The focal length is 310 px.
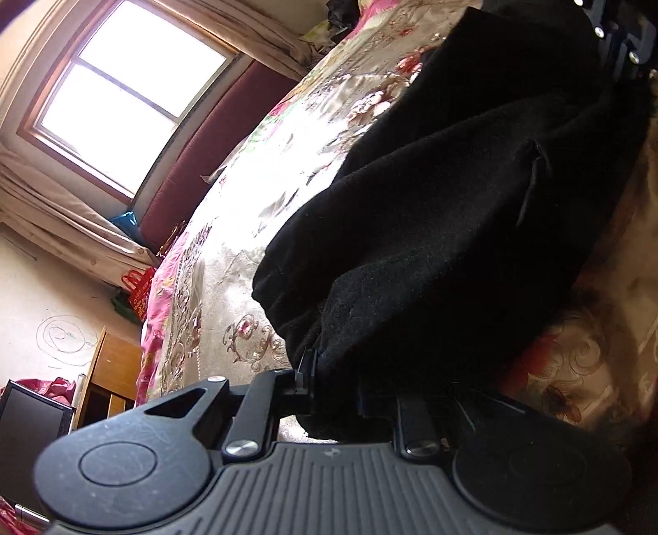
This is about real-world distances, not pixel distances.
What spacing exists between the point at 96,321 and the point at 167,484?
7.800 feet

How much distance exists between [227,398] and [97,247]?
2343 mm

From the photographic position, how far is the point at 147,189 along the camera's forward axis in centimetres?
189.9

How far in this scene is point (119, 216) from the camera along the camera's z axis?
1.855 m

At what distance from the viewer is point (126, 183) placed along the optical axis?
1.887 meters

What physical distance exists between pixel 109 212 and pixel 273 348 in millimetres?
2398

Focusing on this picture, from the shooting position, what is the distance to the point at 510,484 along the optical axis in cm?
4.2

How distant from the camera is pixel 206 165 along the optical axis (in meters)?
1.861

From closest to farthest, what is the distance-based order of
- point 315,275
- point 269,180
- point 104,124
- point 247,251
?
point 315,275 < point 247,251 < point 269,180 < point 104,124

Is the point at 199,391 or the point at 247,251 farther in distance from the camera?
the point at 247,251

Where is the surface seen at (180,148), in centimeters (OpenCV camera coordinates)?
(-108.5, -100.2, 186.5)

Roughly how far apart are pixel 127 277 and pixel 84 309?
0.435 metres

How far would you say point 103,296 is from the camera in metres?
1.956

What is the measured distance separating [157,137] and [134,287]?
3.756ft

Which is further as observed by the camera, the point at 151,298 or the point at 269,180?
the point at 151,298

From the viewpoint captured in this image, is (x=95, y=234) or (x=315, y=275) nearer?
(x=315, y=275)

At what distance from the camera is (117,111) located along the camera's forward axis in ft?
5.345

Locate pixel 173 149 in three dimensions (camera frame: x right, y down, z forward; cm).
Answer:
(-114.0, -100.0, 185.4)

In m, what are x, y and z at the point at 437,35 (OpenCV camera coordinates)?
(0.175, -0.411, 0.350)

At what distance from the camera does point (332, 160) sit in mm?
338

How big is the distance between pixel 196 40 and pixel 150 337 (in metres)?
2.266

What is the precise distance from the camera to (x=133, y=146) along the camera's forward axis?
1805 millimetres

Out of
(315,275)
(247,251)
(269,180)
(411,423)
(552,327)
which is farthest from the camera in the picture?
(269,180)
